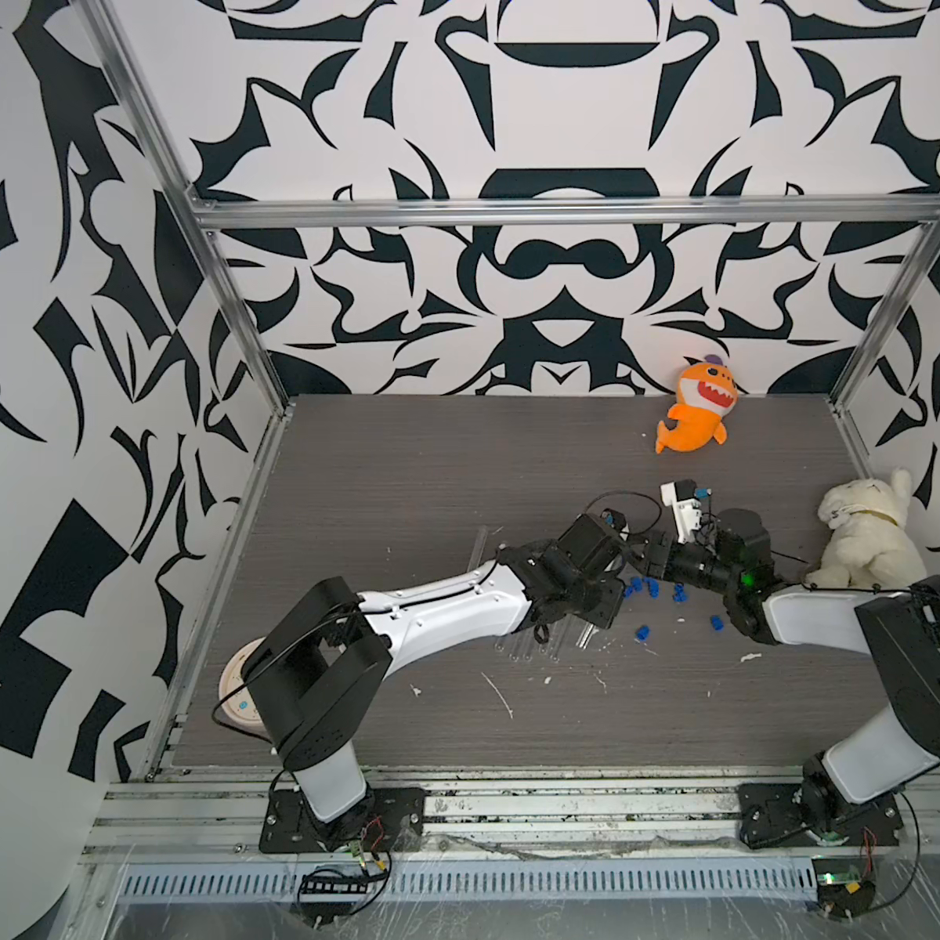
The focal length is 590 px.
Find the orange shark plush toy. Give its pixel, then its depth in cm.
(706, 392), 114.2 cm
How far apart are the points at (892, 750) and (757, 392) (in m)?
0.859
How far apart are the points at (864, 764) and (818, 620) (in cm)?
14.9
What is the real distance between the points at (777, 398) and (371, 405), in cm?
86.7
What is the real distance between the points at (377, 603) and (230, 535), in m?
0.733
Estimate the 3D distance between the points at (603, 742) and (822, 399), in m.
0.865
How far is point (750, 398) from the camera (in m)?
1.282
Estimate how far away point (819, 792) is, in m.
0.664
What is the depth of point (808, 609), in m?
0.625
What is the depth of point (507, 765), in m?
0.800
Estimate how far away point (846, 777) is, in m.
0.633
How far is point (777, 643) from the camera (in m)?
0.692
